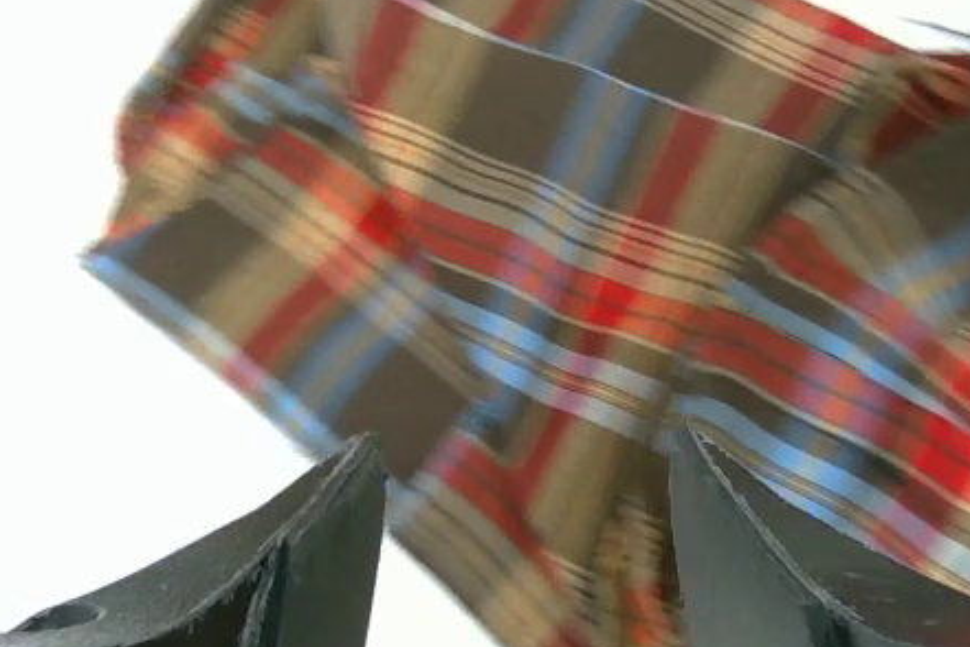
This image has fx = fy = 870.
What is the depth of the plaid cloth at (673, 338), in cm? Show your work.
Actual size ≈ 23.4 cm
Edge pixels: (446, 581), (937, 56)
Size in pixels = √((937 - 446)² + (581 - 56)²) = 719 px
Depth = focal length × actual size / size in pixels = 870 × 23.4 / 719 = 28.3 cm
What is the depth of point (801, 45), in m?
0.303
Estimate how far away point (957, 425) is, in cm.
21.7
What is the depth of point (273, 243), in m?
0.341
